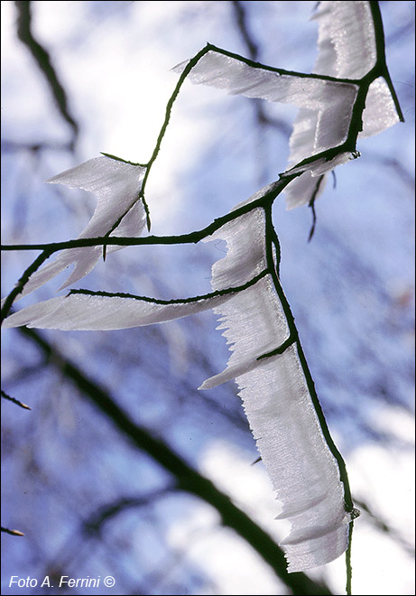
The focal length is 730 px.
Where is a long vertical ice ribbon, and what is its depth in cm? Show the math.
Location: (279, 400)
Edges: (227, 224), (325, 563)
Size in the image = √((325 − 227)² + (563 − 224)²) = 353 px
Physical size ≈ 15.0 cm
Depth = focal length × physical size ÷ size in the image = 730 × 15.0 ÷ 353 = 31.0 cm
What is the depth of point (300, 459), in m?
0.31
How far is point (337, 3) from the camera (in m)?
0.41
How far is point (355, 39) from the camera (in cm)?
37.9
